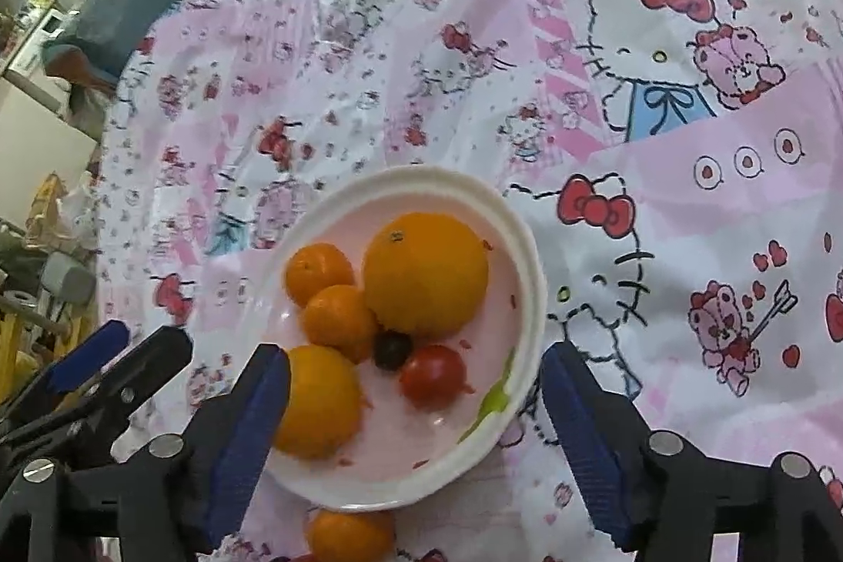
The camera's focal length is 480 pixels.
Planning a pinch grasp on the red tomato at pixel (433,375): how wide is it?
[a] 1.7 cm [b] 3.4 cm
b
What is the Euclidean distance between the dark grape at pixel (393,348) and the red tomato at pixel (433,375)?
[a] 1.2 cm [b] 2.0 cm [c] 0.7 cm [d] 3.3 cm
d
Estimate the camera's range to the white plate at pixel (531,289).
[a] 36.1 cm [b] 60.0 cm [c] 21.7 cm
c
